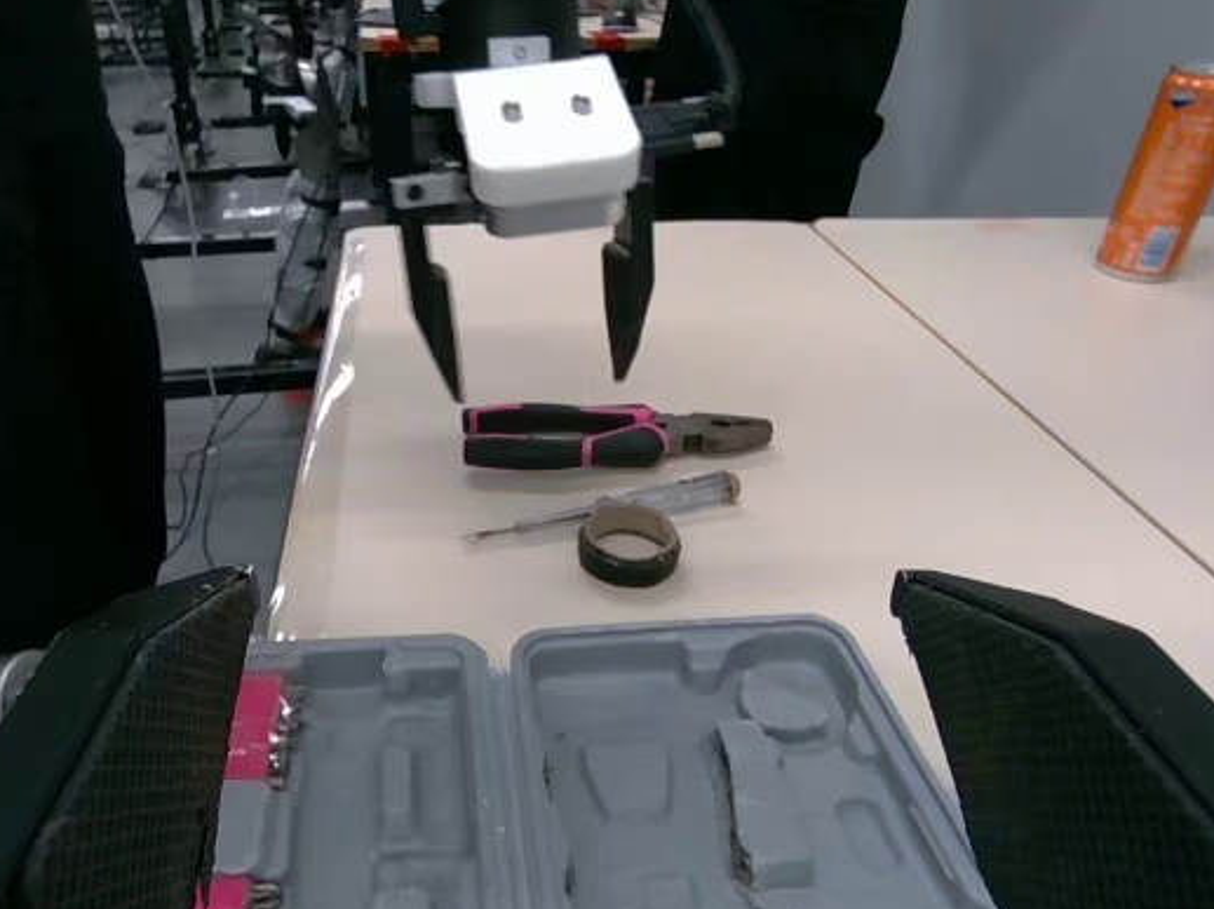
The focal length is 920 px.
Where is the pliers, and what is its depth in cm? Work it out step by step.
Location: (534, 438)
Edges: (466, 436), (771, 436)
Apparent span = 771 - 466 = 305 px
Real span ≈ 14.8 cm
Depth = focal length · real span / apparent span = 920 · 14.8 / 305 = 44.6 cm
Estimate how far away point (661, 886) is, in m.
0.251
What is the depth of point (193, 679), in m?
0.081
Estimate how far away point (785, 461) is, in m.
0.452
